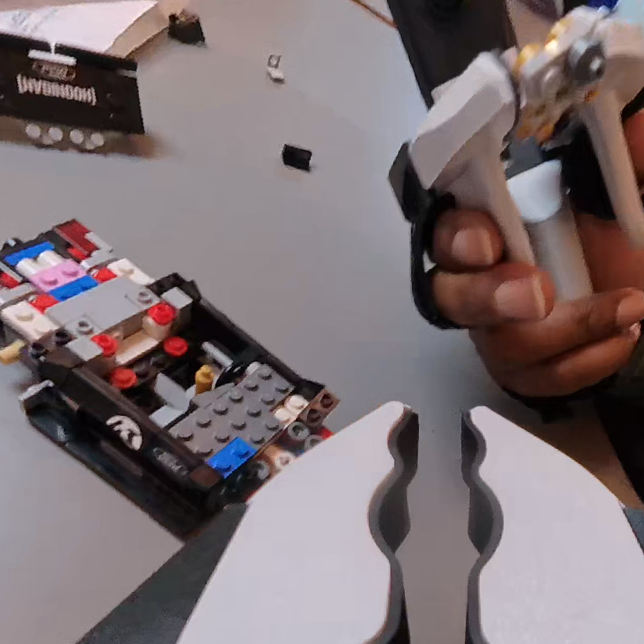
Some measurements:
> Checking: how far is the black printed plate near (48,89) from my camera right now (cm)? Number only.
29.8
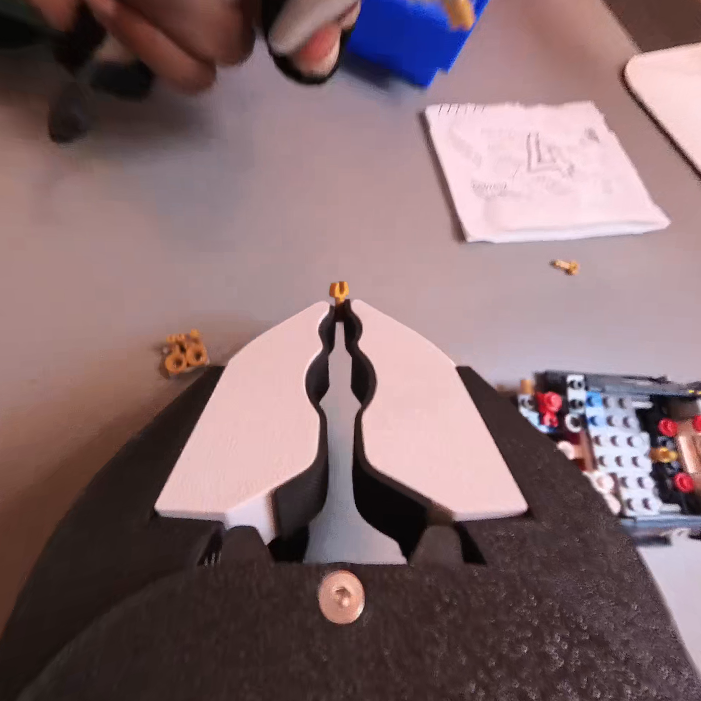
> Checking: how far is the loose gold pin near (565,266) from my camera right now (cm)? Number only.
21.6
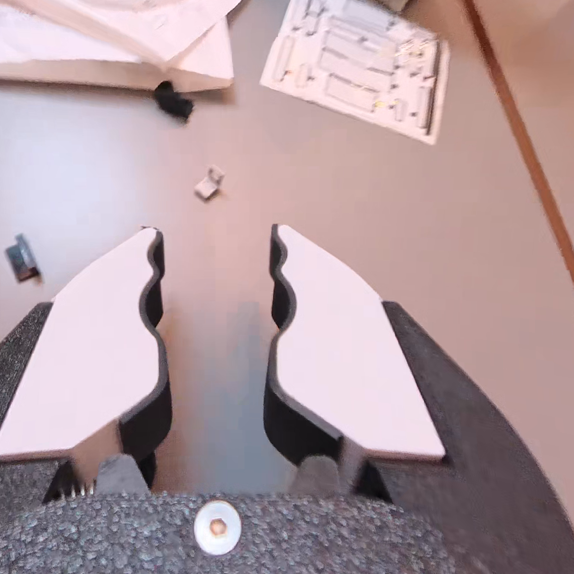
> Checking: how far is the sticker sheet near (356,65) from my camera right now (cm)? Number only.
23.7
